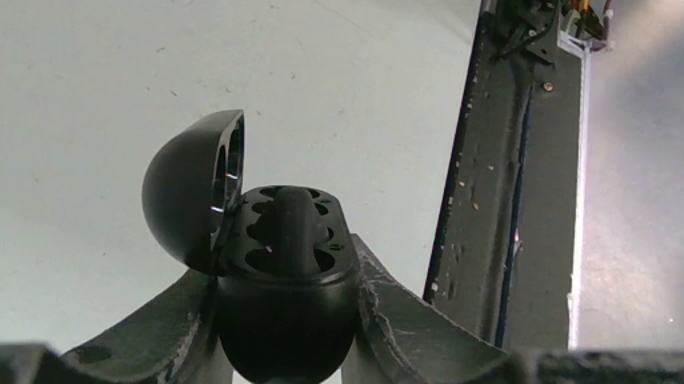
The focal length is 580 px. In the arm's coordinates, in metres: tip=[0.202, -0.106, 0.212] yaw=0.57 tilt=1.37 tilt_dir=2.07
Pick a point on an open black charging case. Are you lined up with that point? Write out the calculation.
Open black charging case: pixel (283, 244)
Going straight down, the gripper lands at: (292, 251)
Error right in the image ≈ -0.017 m
Error up in the image ≈ -0.015 m
Image right, in the arm's axes = (cos(yaw), sin(yaw)) = (cos(0.57), sin(0.57)) = (0.842, 0.540)
Image up, in the arm's axes = (-sin(yaw), cos(yaw)) = (-0.540, 0.842)
Move = error right * image right + error up * image up = -0.017 * (0.842, 0.540) + (-0.015) * (-0.540, 0.842) = (-0.006, -0.022) m
Target = tip + move = (0.202, -0.106) + (-0.006, -0.022) = (0.196, -0.128) m
Length of the move = sqrt((-0.006)^2 + (-0.022)^2) = 0.023 m
Lined up (within 0.02 m)? 0.023 >= 0.02, so no
